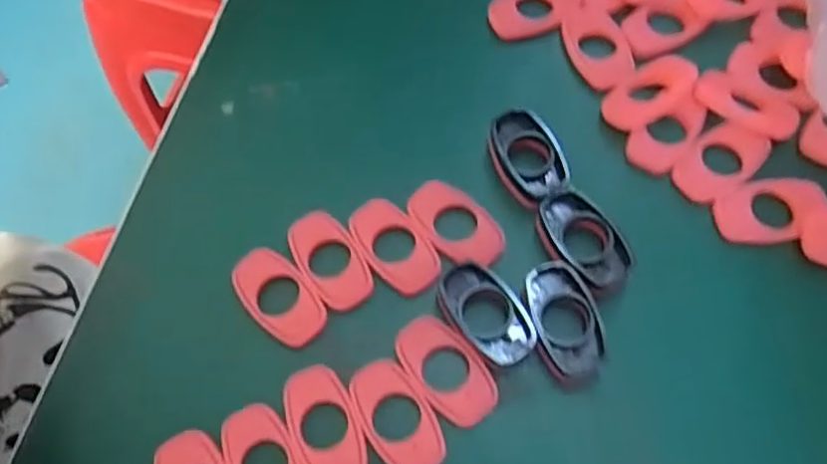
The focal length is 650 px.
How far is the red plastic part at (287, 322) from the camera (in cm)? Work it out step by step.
Opposite edges: (243, 257), (312, 339)
True span ≈ 3.2 cm
Span in pixels = √((312 − 243)² + (339 − 257)²) = 107 px
Distance = focal length × true span ÷ span in pixels = 650 × 3.2 ÷ 107 = 19.4 cm
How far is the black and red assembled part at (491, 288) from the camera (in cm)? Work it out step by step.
Opposite edges: (446, 272), (529, 355)
True span ≈ 3.3 cm
Span in pixels = √((529 − 446)² + (355 − 272)²) = 117 px
Distance = focal length × true span ÷ span in pixels = 650 × 3.3 ÷ 117 = 18.3 cm
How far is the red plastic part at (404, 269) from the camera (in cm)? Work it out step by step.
Opposite edges: (361, 205), (427, 287)
True span ≈ 3.2 cm
Span in pixels = √((427 − 361)² + (287 − 205)²) = 105 px
Distance = focal length × true span ÷ span in pixels = 650 × 3.2 ÷ 105 = 19.8 cm
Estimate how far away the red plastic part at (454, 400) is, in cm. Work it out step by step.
Opposite edges: (410, 322), (483, 418)
True span ≈ 3.4 cm
Span in pixels = √((483 − 410)² + (418 − 322)²) = 121 px
Distance = focal length × true span ÷ span in pixels = 650 × 3.4 ÷ 121 = 18.3 cm
